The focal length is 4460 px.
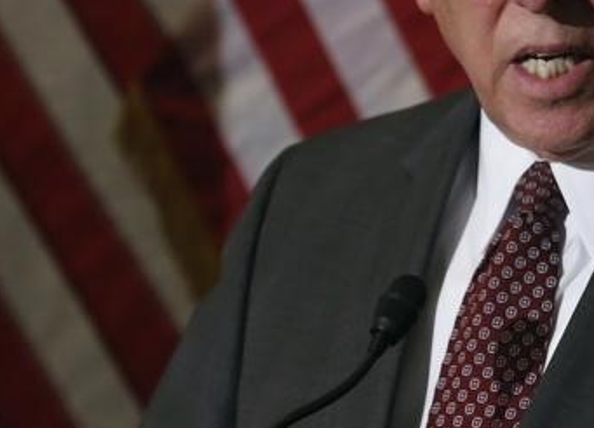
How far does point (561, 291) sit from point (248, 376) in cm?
41

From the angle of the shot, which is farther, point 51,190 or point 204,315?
point 51,190

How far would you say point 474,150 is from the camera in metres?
4.15

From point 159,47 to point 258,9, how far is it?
415 millimetres

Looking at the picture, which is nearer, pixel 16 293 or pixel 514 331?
pixel 514 331

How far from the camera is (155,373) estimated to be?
8079 mm

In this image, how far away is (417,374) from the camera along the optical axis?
3897 millimetres

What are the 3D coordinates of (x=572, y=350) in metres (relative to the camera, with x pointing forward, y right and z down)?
(3.66, 0.23, 0.11)

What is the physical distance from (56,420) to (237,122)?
693 millimetres

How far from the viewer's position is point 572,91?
3736mm

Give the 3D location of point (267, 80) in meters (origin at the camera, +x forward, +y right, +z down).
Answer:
(7.70, -0.05, -0.23)

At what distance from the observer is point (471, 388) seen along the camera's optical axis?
376 centimetres

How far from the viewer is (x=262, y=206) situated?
437cm

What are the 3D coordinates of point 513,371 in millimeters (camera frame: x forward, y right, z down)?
(3742, 181, 132)

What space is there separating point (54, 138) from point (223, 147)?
1.33 feet

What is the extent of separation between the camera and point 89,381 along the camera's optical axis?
26.4ft

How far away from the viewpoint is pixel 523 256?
3.83 metres

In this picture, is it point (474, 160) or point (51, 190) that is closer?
point (474, 160)

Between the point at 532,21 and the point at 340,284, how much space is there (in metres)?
0.49

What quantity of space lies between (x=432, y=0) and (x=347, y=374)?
1.13ft

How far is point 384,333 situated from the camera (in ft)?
12.0
